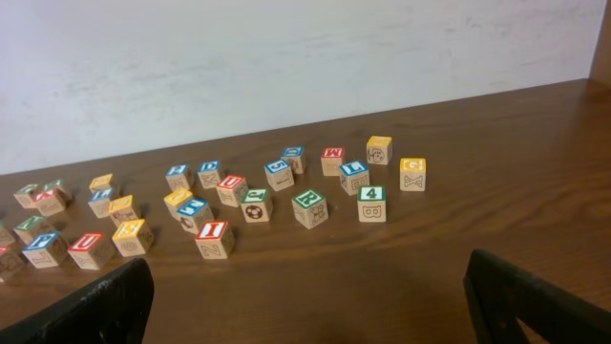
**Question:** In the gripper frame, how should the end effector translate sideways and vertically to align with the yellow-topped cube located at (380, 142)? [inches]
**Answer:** 4.3 inches to the right / 3.0 inches down

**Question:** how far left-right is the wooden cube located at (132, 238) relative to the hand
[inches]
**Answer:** 7.8 inches to the left

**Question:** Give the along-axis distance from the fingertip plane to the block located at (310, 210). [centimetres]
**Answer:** 22.6 centimetres

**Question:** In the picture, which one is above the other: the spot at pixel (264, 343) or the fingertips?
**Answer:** the fingertips

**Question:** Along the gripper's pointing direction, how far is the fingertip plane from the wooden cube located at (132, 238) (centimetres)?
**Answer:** 21.7 centimetres

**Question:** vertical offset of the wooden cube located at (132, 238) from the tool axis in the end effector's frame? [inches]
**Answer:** 5.8 inches down

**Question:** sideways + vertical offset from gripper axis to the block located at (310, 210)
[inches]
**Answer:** 0.3 inches to the right / 4.5 inches down

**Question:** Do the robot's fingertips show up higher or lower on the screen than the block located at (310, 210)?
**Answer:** lower

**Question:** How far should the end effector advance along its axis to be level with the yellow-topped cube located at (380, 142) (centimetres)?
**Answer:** 35.2 centimetres

